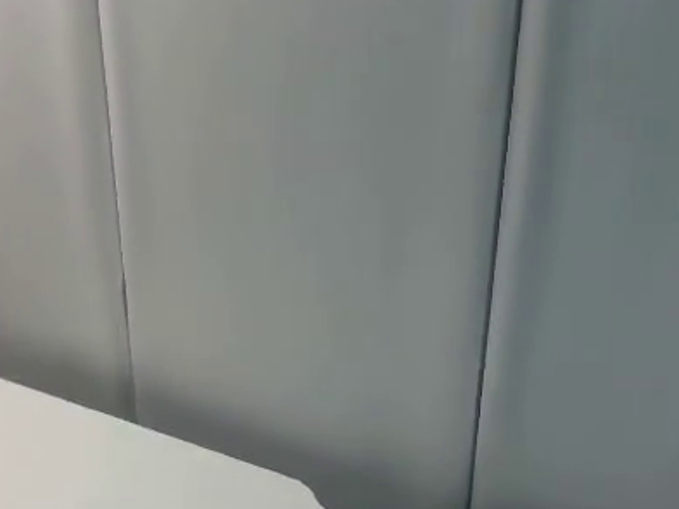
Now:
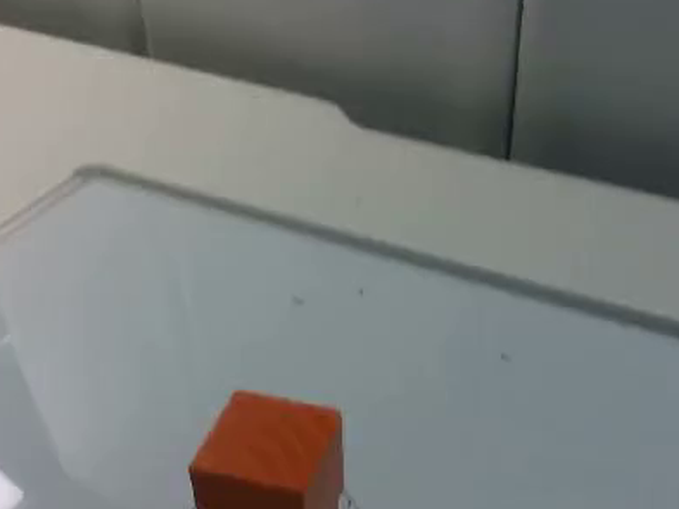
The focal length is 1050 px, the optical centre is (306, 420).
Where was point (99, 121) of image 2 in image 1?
[85, 492]
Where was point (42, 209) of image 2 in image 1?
out of view
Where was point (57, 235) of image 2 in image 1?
out of view
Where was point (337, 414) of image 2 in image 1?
out of view
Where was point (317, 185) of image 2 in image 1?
out of view
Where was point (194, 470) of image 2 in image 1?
out of view
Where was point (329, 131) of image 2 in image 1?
out of view
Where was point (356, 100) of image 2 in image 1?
[326, 476]
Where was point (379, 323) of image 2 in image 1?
out of view
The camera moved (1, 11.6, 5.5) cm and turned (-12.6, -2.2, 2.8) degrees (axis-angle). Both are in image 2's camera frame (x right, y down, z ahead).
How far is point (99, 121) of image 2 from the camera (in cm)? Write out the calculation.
Match in image 1: (85, 492)
Lens distortion: small
Corrected for the turn = (85, 492) rotated by (12.6, 2.2, -2.8) degrees = (123, 270)
Parallax in y = 270 - 121 = 149 px
Pixels from centre = 270 - 420 = -150 px
Depth = (focal length * move down - pixels from centre * move ahead) / parallax = (1050 * 11.6 - (-150) * 5.5) / 149 = (12180 - (-825)) / 149 = 13005 / 149 = 87.3 cm
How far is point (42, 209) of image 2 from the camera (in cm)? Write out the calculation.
Match in image 1: out of view, so can't triangulate
Depth: about 77.1 cm
